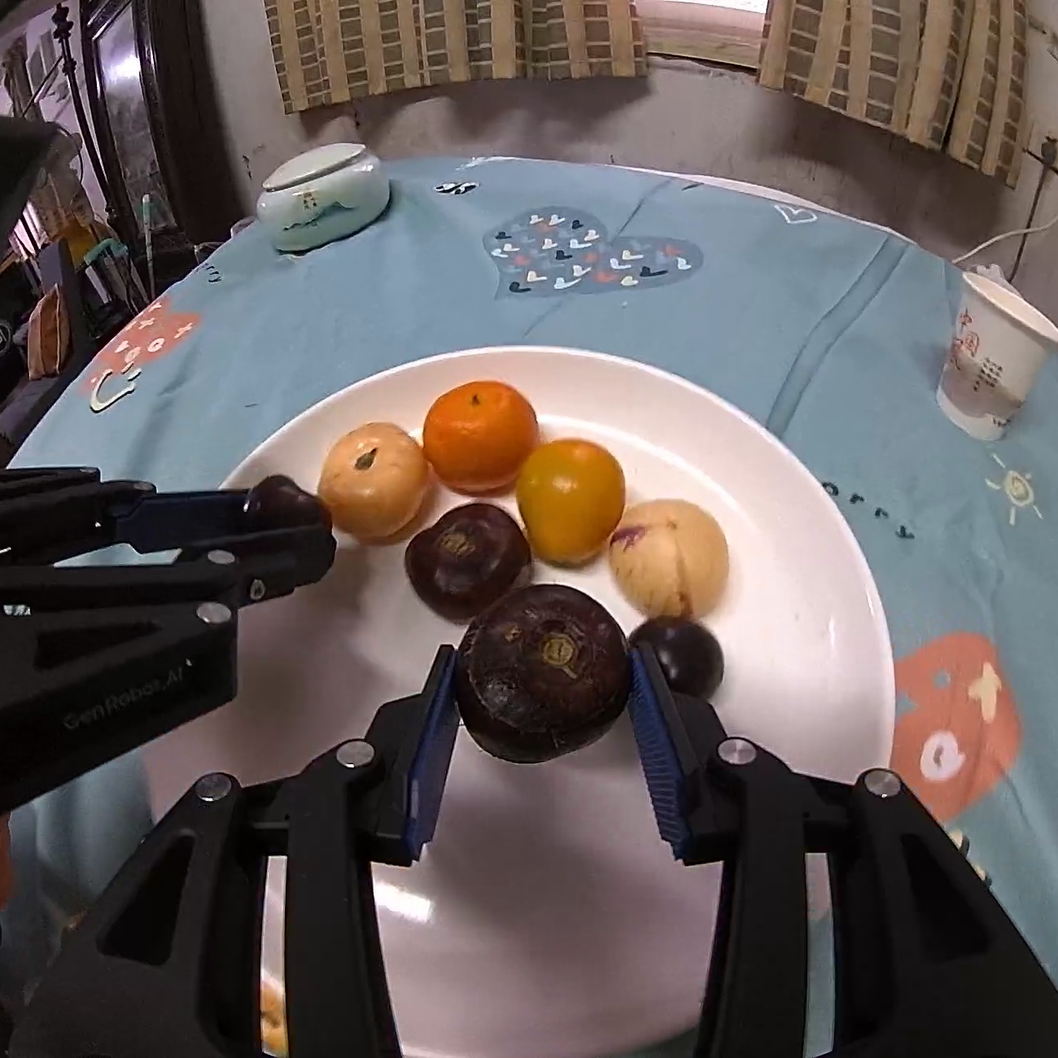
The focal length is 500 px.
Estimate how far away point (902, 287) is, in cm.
29.9
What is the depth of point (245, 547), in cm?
11.3
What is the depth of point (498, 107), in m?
0.75
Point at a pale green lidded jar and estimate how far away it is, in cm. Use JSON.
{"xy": [324, 195], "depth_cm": 34.1}
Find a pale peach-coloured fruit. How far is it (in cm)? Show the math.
Location: (374, 480)
Endpoints: (350, 534), (400, 427)
Size in pixels = √((400 − 350)² + (534 − 427)²) = 118 px
True size ≈ 4.4 cm
Depth = focal length × true size / size in pixels = 500 × 4.4 / 118 = 18.6 cm
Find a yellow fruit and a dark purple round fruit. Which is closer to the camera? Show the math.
Yellow fruit: at (570, 500), depth ≈ 16.0 cm
Dark purple round fruit: at (544, 672), depth ≈ 10.4 cm
Depths: 10.4 < 16.0
Closer: dark purple round fruit
